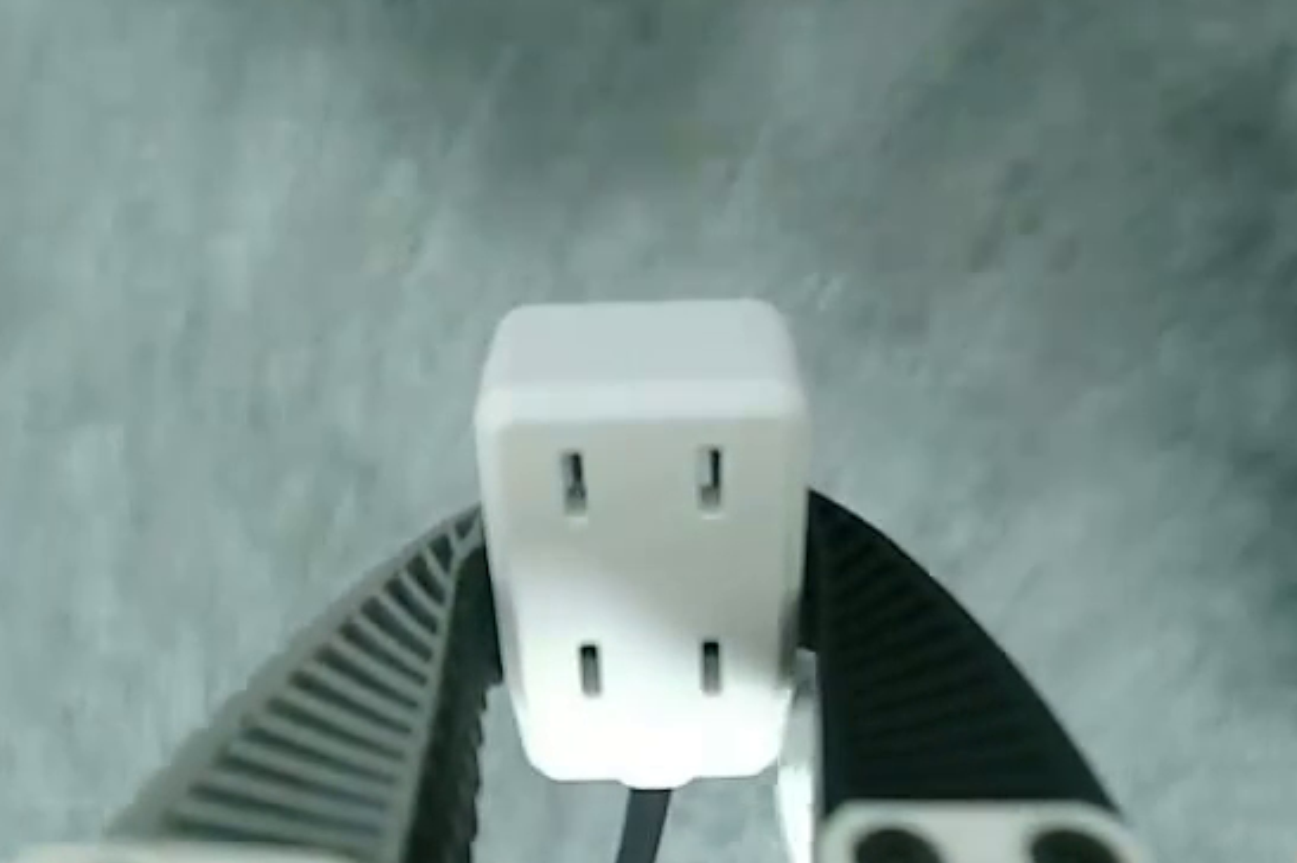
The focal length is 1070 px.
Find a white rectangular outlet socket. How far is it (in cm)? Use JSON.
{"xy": [641, 430], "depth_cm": 9.7}
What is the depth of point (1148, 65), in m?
0.181
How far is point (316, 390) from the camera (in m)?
0.209
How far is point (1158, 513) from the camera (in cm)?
20.9
